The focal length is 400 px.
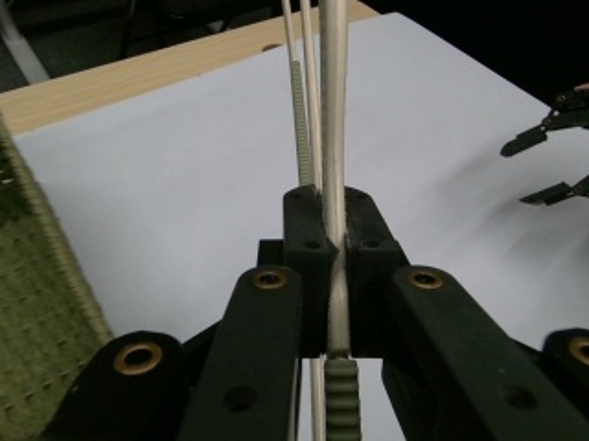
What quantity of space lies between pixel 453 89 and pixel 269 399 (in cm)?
59.9

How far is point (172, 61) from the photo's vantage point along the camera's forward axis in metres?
0.541

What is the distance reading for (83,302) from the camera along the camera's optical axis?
19.3 cm

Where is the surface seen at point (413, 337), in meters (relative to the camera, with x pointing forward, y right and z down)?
(0.067, 0.020, 0.020)

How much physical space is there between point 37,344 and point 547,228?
1.607 ft

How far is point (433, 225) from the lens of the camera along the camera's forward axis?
1.347 ft

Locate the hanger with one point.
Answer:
(334,138)

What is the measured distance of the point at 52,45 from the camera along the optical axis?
1.541m

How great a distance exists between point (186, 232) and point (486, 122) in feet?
1.359

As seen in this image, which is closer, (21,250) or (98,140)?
(21,250)

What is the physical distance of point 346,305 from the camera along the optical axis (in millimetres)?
87

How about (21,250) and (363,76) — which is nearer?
(21,250)

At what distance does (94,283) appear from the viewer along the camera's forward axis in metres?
0.324

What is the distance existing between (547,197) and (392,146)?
17.4 centimetres

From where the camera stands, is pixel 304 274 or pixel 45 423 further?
pixel 45 423

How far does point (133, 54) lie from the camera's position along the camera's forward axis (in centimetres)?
140.0

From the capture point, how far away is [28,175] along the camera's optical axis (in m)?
0.235

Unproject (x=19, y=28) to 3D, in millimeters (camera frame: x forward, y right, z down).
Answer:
(1569, -1082, -757)
